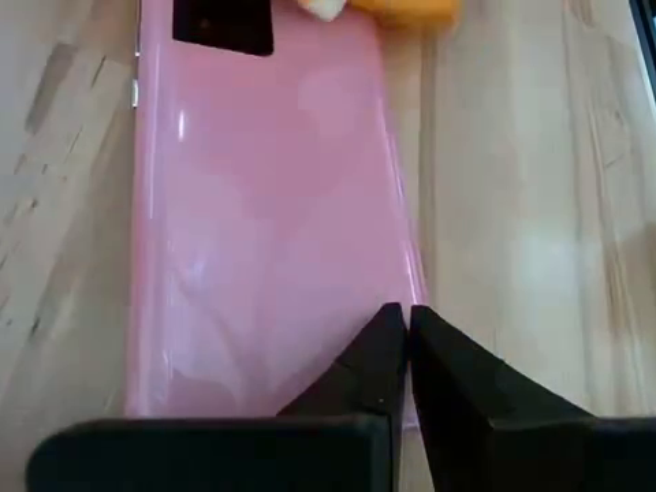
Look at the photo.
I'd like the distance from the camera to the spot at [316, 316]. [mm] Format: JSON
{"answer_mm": 101}
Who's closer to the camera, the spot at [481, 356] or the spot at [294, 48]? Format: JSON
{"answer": "spot at [481, 356]"}
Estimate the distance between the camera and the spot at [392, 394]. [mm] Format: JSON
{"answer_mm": 63}
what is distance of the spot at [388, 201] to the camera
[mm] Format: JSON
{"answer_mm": 120}
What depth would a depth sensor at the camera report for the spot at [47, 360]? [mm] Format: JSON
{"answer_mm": 90}
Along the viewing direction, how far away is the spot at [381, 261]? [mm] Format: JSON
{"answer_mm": 111}
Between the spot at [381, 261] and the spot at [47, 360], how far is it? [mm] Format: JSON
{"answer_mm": 73}
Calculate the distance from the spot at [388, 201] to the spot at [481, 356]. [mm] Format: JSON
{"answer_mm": 56}
